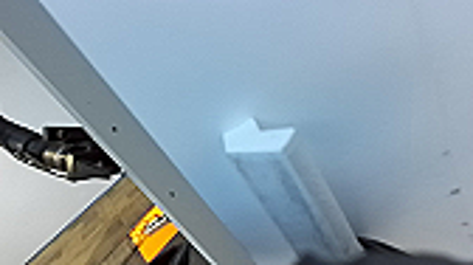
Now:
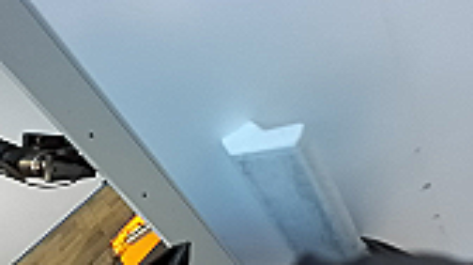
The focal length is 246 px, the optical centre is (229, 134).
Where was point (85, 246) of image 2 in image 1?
[106, 235]
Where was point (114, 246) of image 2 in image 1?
[131, 238]
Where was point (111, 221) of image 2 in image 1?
[130, 211]
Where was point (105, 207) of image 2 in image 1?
[124, 197]
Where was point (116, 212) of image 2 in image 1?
[135, 203]
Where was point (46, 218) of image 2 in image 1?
[69, 207]
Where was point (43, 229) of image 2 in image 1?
[66, 218]
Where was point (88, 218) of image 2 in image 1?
[108, 208]
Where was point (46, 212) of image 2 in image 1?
[69, 202]
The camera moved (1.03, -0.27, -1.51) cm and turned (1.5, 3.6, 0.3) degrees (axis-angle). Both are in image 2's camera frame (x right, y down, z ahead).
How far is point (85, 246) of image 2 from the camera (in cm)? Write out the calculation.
In image 1: (106, 235)
Lens distortion: small
Corrected for the turn = (106, 235) rotated by (-1.5, -3.6, -0.3) degrees = (85, 247)
Shift in y = 247 - 246 = 1 px, too small to triangulate
Depth by eye ≈ 226.6 cm
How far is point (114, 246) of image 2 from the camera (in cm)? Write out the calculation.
In image 1: (131, 238)
Lens distortion: small
Corrected for the turn = (131, 238) rotated by (-1.5, -3.6, -0.3) degrees = (112, 249)
Shift in y = 249 - 246 = 3 px, too small to triangulate
Depth by eye ≈ 204.7 cm
